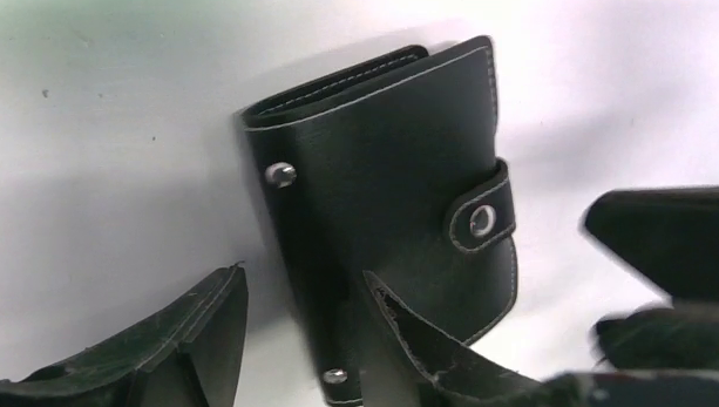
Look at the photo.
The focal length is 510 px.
Q1. Work out which of the spot at (81, 272) and the spot at (378, 264) is closer to the camera.
A1. spot at (81, 272)

Q2. Depth of the spot at (426, 65) from the viewer in centimeters? No need to be exact. Number only.
A2. 14

Q3. Depth-wise, the spot at (707, 228) or the spot at (511, 42): which comes first?
A3. spot at (707, 228)

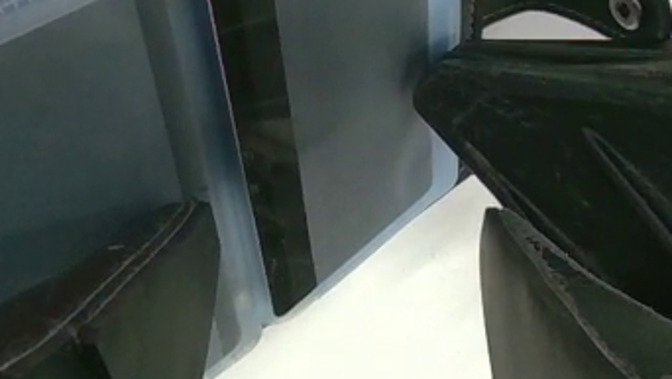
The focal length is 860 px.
Q4. Work out which of the spot at (156, 22) and the spot at (136, 370) is closer to the camera.
A4. spot at (136, 370)

Q5. Depth of the spot at (635, 140) from the viewer in centimeters? No need to be exact. Number only.
A5. 16

Q6. Depth-wise, the spot at (380, 264) or the spot at (661, 195): which comes first?
A6. spot at (661, 195)

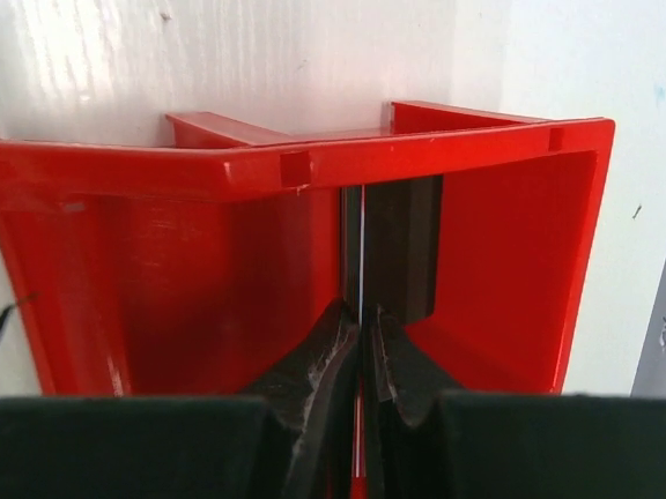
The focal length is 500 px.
Q7. Work out which of the spot at (361, 169) and the spot at (421, 43) is closer to the camera.
A7. spot at (361, 169)

Q8. Depth of the spot at (230, 437) from the viewer in centimeters? No need to be exact. Number only.
A8. 3

Q9. Depth-wise, the spot at (488, 266) or the spot at (16, 214): which comes first?
A9. spot at (16, 214)

